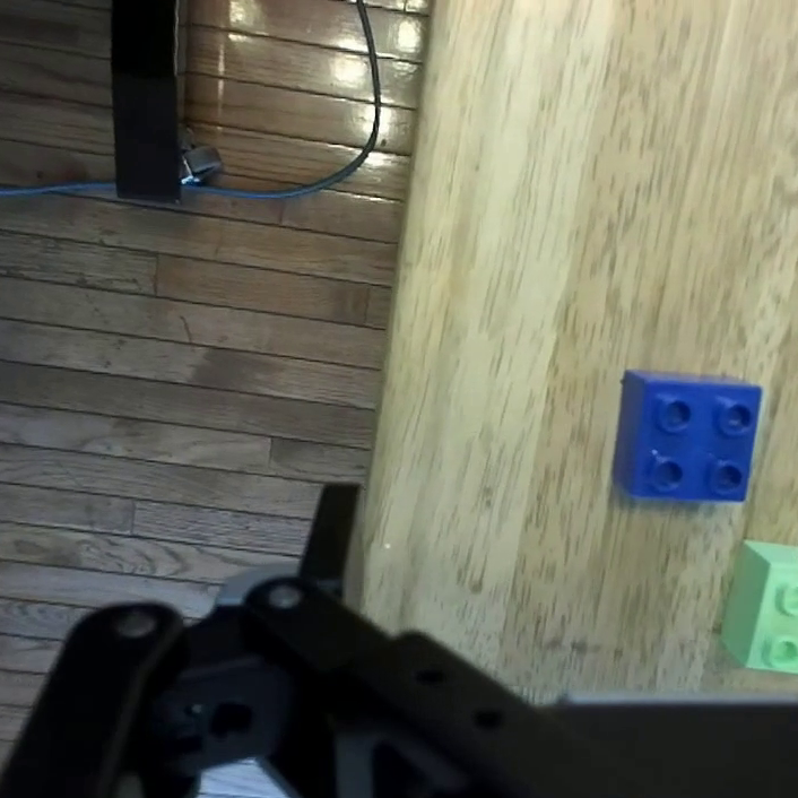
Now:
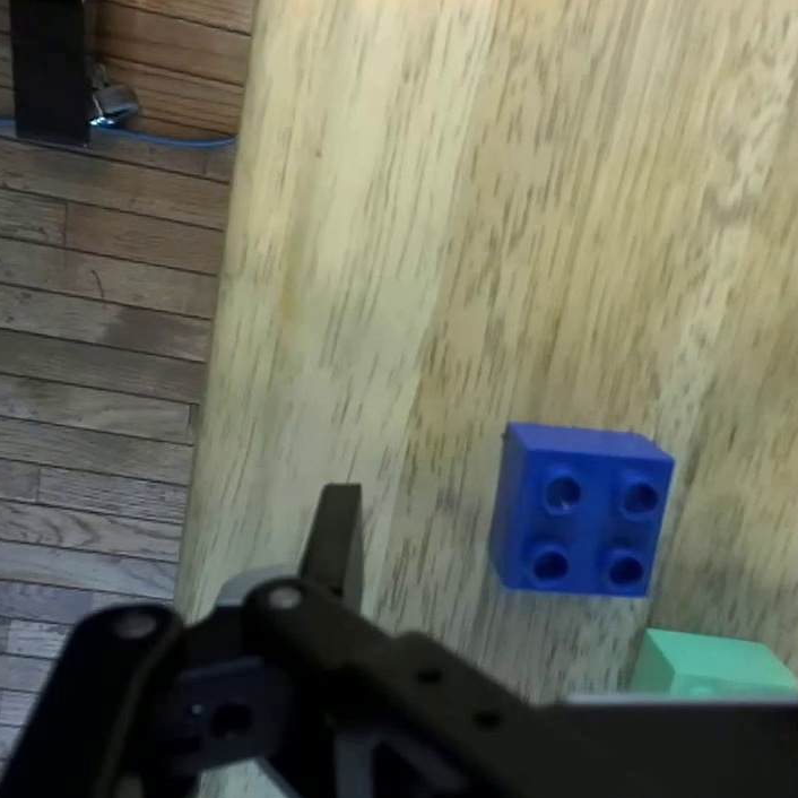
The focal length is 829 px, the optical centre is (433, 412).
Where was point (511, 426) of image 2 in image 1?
[628, 372]
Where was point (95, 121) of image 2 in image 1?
[184, 180]
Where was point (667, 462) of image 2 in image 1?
[757, 391]
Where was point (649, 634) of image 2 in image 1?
[746, 545]
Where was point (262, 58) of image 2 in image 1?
[434, 99]
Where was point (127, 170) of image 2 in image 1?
[211, 222]
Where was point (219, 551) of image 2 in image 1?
[401, 480]
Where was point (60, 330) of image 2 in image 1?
[152, 372]
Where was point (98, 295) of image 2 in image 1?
[187, 339]
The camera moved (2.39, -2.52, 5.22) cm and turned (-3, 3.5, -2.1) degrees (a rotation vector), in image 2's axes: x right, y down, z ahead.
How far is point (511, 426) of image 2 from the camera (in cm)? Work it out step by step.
Match in image 1: (628, 372)
Lens distortion: small
Corrected for the turn = (628, 372) rotated by (3, -3.5, 2.1) degrees = (578, 335)
Disparity in y = 335 - 426 = -91 px
Pixels from centre = 335 - 412 = -77 px
Depth = (focal length * move down - pixels from centre * move ahead) / disparity = (829 * (-2.52) - (-77) * 5.22) / (-91) = (-2089.08 - (-401.94)) / (-91) = -1687.14 / (-91) = 18.5 cm
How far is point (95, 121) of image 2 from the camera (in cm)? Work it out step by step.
Match in image 1: (184, 180)
Lens distortion: small
Corrected for the turn = (184, 180) rotated by (3, -3.5, 2.1) degrees = (133, 117)
Disparity in x = 133 - 95 = 38 px
Pixels from centre = 133 - 433 = -300 px
Depth = (focal length * move right - pixels from centre * move ahead) / disparity = (829 * 2.39 - (-300) * 5.22) / 38 = (1981.31 - (-1566)) / 38 = 3547.31 / 38 = 93.4 cm
